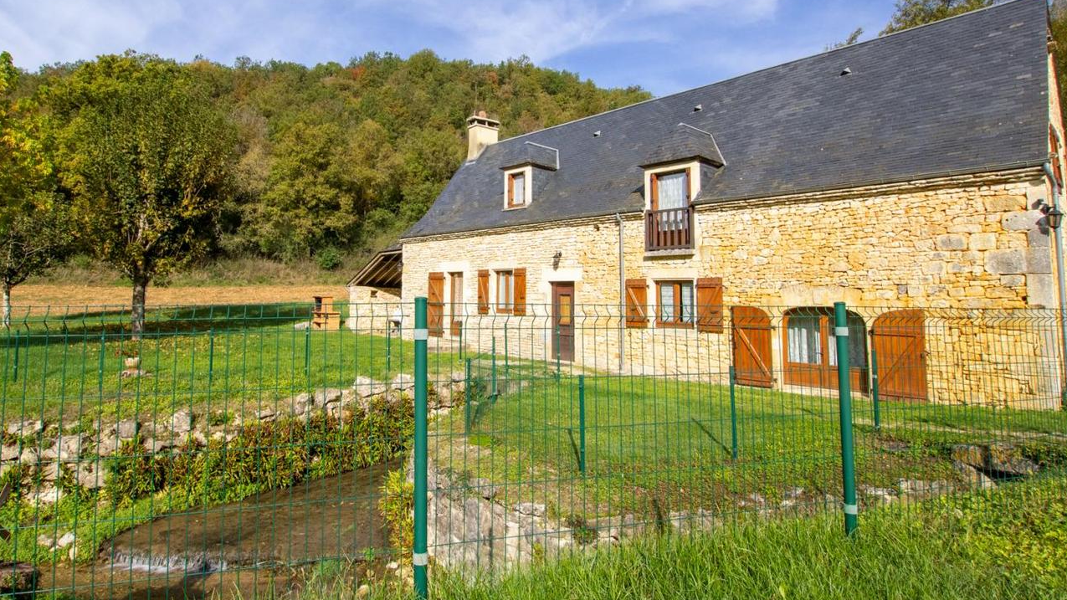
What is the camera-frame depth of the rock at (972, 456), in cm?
620.3
